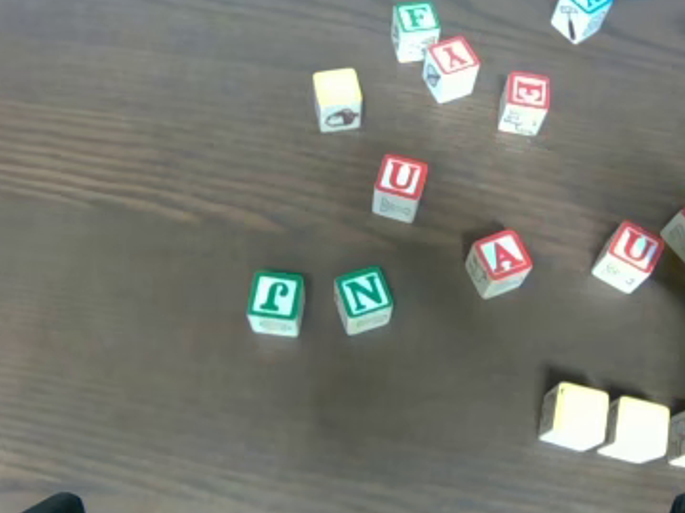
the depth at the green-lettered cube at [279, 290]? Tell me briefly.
Relative to the camera, the green-lettered cube at [279, 290] sits at a depth of 37.5cm.
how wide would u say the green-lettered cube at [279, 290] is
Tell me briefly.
The true width of the green-lettered cube at [279, 290] is 3.1cm.
